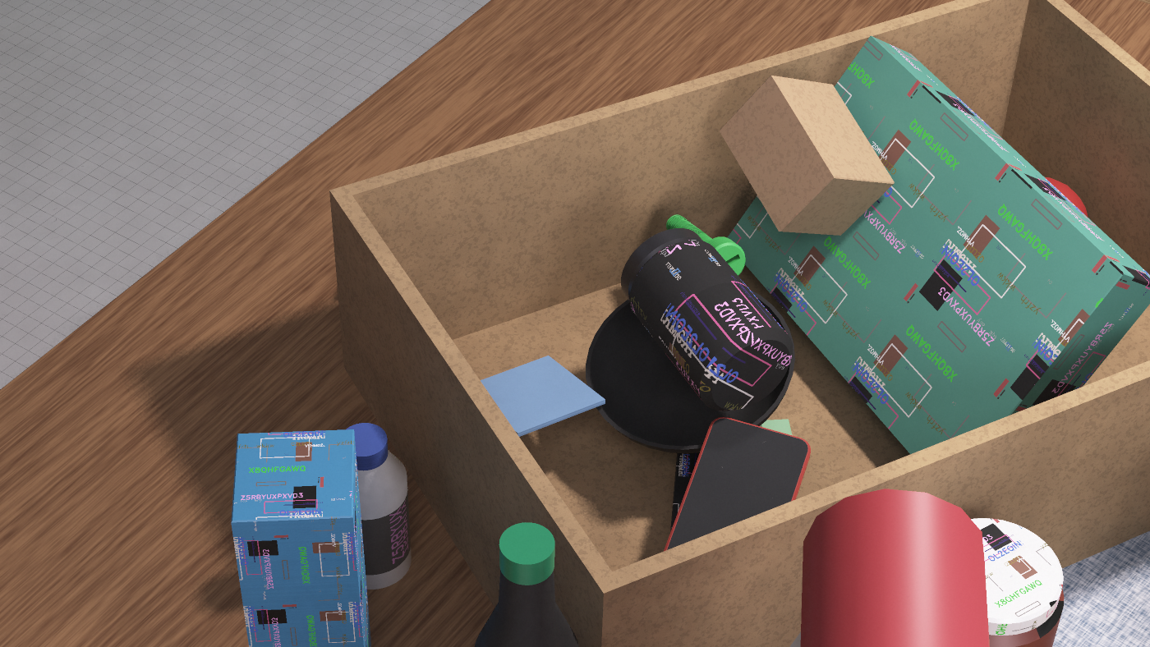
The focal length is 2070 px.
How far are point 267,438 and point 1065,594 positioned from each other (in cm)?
55.6

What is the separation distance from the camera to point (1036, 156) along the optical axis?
66.40 inches

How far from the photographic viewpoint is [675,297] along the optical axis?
139.3 cm

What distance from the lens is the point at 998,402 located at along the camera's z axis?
139.5 cm

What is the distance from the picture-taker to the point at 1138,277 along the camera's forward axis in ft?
4.460

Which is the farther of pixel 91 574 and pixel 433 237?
pixel 433 237

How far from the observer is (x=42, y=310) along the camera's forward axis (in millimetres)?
2477

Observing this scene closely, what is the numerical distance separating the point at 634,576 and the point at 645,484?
0.922 ft

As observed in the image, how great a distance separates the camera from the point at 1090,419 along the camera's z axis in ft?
4.267

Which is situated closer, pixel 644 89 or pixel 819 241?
pixel 819 241

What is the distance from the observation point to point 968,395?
141.3 cm

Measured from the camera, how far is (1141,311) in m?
1.384

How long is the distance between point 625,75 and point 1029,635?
75.1 cm

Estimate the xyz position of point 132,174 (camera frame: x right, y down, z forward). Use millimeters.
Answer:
(-571, -192, 2669)

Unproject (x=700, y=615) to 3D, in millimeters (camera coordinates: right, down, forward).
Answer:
(74, 173, 1228)

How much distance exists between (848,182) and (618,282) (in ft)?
0.758

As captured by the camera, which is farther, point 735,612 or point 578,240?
point 578,240
